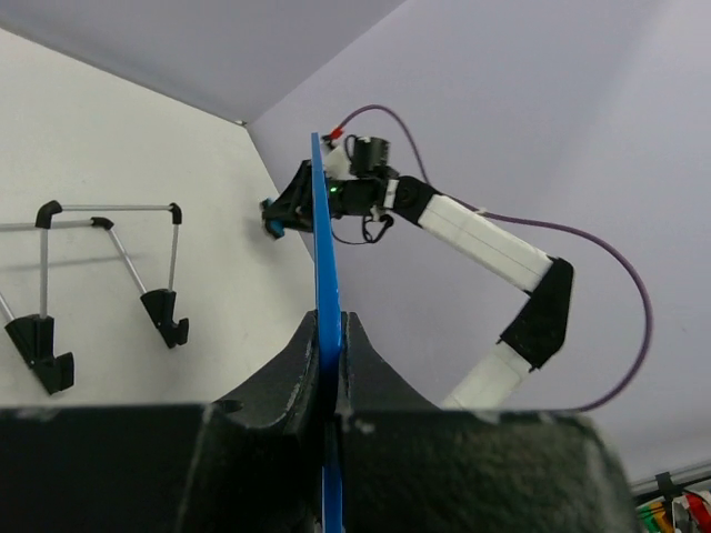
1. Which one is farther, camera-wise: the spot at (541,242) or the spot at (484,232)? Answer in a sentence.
Between the spot at (541,242) and the spot at (484,232), the object deeper in the scene is the spot at (541,242).
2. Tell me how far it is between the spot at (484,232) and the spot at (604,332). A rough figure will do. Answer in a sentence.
Taking depth into account, the spot at (484,232) and the spot at (604,332) are 41cm apart.
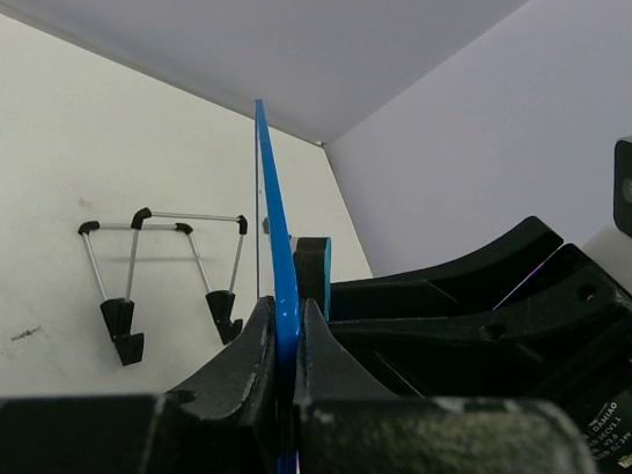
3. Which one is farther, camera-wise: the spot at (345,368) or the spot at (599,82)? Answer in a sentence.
Between the spot at (345,368) and the spot at (599,82), the object deeper in the scene is the spot at (599,82).
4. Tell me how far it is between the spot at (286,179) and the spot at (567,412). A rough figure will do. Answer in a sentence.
Taking depth into account, the spot at (286,179) and the spot at (567,412) are 78cm apart.
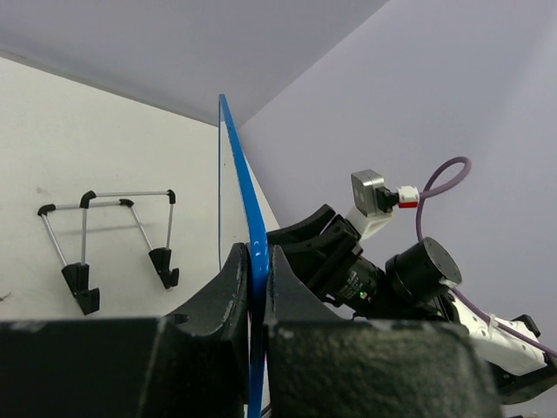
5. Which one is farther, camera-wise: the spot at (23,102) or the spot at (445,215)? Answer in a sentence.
Between the spot at (23,102) and the spot at (445,215), the object deeper in the scene is the spot at (445,215).
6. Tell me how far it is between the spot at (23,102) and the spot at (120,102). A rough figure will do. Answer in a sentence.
Taking depth into account, the spot at (23,102) and the spot at (120,102) are 21cm apart.
